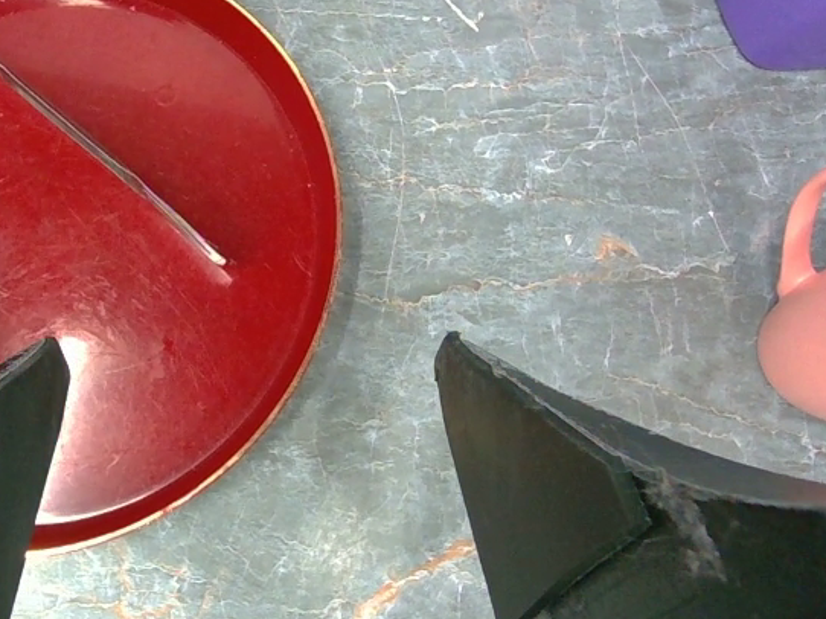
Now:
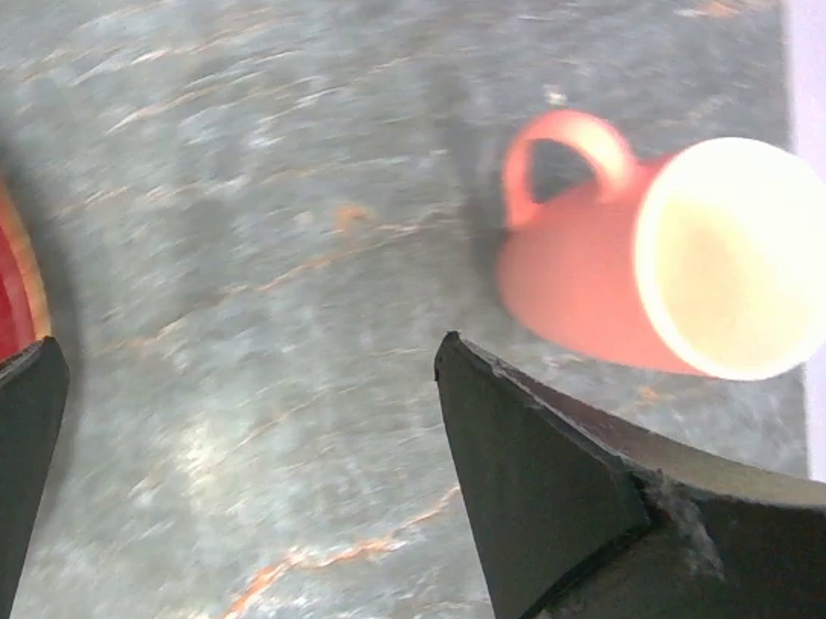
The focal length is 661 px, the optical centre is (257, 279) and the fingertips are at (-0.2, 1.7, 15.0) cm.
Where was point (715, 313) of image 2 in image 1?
out of view
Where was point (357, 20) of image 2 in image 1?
[651, 89]
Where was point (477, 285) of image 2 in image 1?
[735, 344]
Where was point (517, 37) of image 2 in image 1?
[815, 129]
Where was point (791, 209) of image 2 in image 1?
out of view
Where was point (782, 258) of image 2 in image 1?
out of view
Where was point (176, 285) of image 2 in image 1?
[442, 265]
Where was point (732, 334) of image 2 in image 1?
out of view
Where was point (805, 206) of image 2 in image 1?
out of view
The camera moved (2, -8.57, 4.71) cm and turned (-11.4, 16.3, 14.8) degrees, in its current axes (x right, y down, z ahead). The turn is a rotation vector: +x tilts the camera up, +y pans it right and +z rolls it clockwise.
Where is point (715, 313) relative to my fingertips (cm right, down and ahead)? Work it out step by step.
Same point in image 1: out of view, so can't triangulate
Estimated depth ~ 25.2 cm
Right of the camera ~ 17.7 cm
Down from the camera ~ 1.3 cm
From the fingertips = (right, down, depth) - fingertips = (17.7, 1.3, 25.2) - (-0.2, 1.7, 15.0) = (17.9, -0.4, 10.2) cm
Would the fingertips close on that exact spot? no
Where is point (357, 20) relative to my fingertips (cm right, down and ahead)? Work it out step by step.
Same point in image 1: (651, 89)
Lens distortion: small
Corrected for the turn = (651, 89) rotated by (11.4, -16.3, -14.8) degrees = (378, -105)
Disparity in y = -105 - 20 = -125 px
Pixels from centre = -105 - 279 = -384 px
Depth = (focal length * move down - pixels from centre * move ahead) / disparity = (661 * (-8.57) - (-384) * 4.71) / (-125) = (-5664.77 - (-1808.64)) / (-125) = -3856.13 / (-125) = 30.8 cm
Right of the camera = (x - centre x) * depth / focal length = (357 - 257) * 30.8 / 661 = 4.7 cm
Down from the camera = (y - centre y) * depth / focal length = (20 - 279) * 30.8 / 661 = -12.1 cm
From the fingertips = (right, down, depth) - fingertips = (4.7, -12.1, 30.8) - (-0.2, 1.7, 15.0) = (4.9, -13.8, 15.8) cm
Would the fingertips close on that exact spot? no
